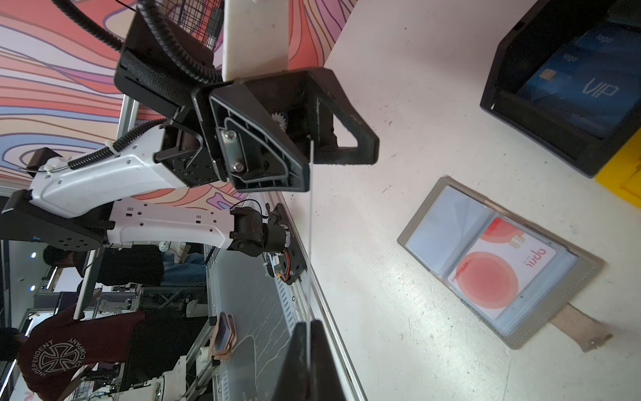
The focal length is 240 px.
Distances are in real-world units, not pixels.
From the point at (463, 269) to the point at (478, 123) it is 0.169 m.
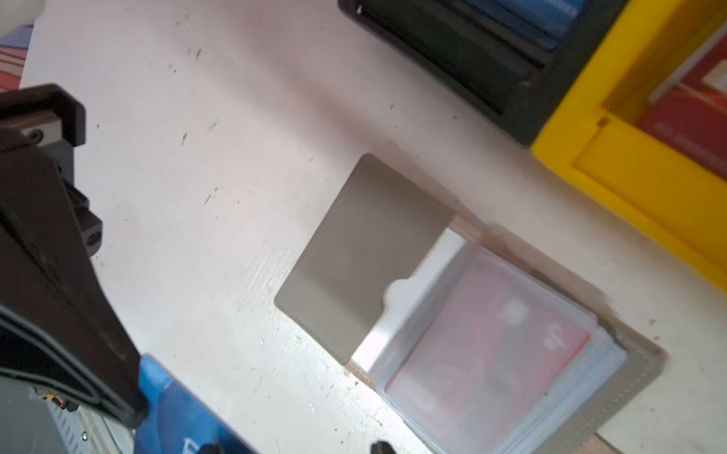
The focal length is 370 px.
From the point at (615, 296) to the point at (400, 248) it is 0.095 m.
